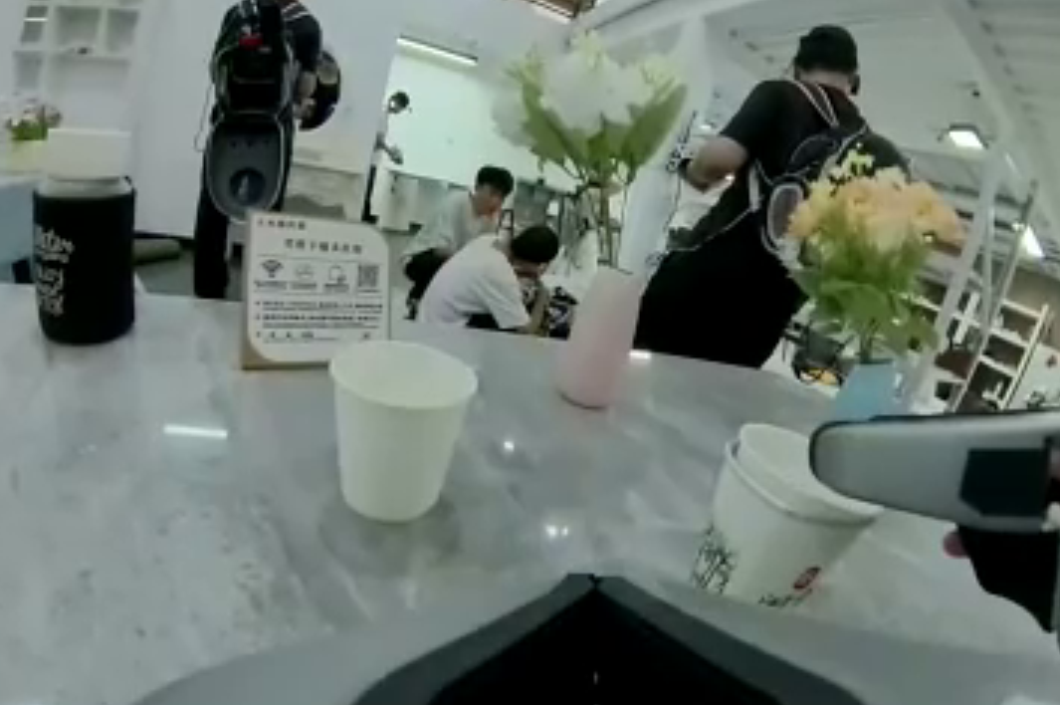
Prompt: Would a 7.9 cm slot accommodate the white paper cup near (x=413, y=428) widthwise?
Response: Yes.

